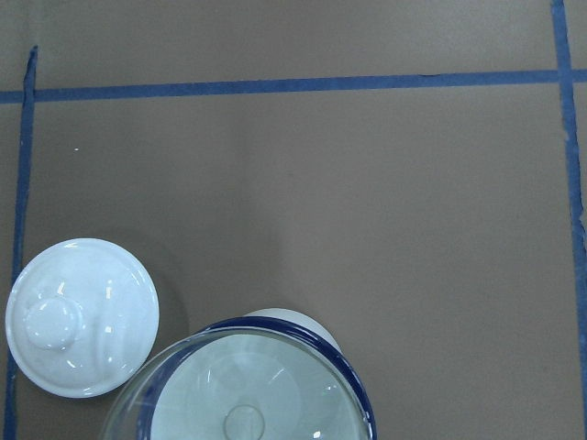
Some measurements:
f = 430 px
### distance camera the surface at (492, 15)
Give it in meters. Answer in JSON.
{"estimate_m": 0.31}

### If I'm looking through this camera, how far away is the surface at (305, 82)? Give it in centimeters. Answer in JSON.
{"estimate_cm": 31}

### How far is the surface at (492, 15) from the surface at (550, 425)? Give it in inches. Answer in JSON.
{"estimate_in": 11}

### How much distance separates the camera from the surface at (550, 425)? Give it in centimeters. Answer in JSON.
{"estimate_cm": 28}

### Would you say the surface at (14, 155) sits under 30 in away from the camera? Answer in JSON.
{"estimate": true}

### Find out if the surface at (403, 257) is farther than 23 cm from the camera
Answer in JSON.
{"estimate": true}

